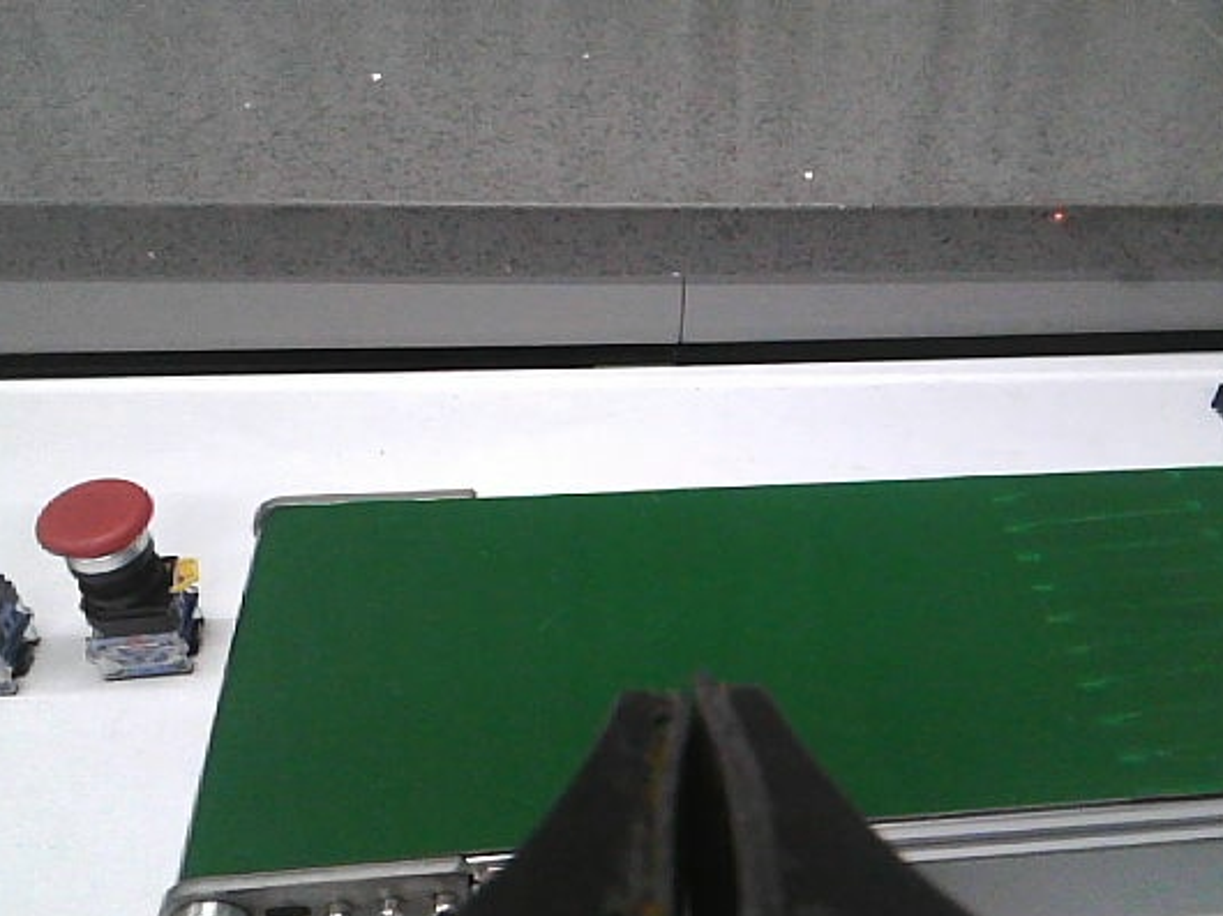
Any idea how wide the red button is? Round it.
4 centimeters
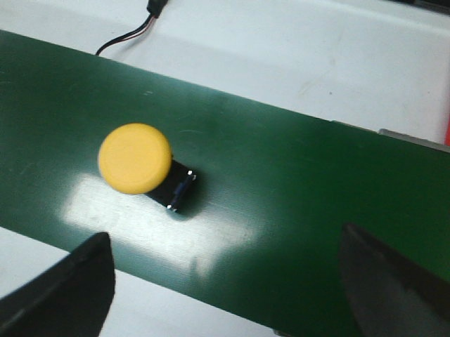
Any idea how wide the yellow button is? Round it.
4 centimeters
